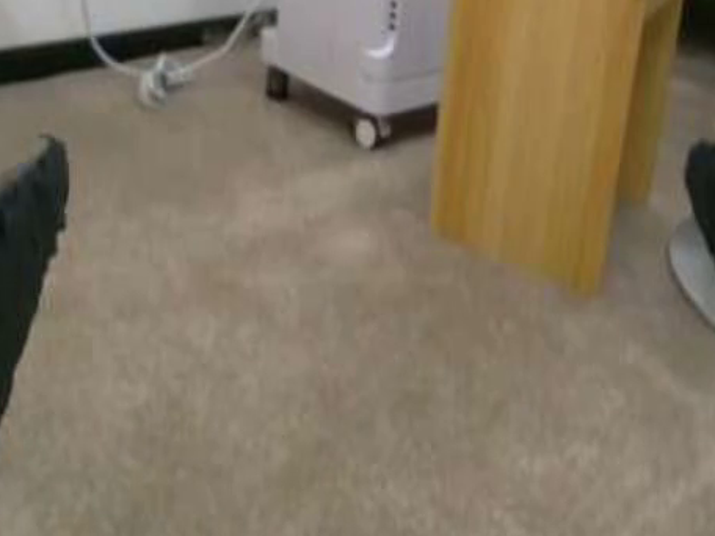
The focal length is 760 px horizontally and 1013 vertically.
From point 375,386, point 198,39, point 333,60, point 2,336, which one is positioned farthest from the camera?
point 198,39

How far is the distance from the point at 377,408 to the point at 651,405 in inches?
11.31

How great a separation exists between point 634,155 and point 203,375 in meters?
0.764

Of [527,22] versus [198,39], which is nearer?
[527,22]

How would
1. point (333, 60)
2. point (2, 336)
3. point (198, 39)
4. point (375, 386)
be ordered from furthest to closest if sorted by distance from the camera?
point (198, 39) > point (333, 60) > point (375, 386) > point (2, 336)

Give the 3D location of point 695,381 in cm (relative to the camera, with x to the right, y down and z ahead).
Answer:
(36.1, 9.0, 84.5)

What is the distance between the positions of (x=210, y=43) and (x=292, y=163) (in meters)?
0.608

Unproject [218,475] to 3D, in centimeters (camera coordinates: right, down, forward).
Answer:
(-11.8, 13.0, 65.0)

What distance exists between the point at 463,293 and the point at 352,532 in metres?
0.368

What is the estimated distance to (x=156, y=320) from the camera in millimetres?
816

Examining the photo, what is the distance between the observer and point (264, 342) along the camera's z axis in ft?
2.658

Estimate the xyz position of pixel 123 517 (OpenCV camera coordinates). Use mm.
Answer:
(-184, 146, 600)

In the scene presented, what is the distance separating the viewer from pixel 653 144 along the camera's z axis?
122.5 centimetres

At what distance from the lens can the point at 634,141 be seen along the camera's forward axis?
118.9 centimetres

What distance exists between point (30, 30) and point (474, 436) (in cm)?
107.3

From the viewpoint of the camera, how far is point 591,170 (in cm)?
92.9

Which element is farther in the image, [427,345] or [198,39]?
[198,39]

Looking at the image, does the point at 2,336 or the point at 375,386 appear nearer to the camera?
the point at 2,336

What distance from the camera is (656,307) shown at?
0.965 metres

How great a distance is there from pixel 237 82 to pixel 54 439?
94.2 cm

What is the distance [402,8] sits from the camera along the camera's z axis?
4.026 ft

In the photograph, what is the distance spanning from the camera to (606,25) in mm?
880

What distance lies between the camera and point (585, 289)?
977 mm
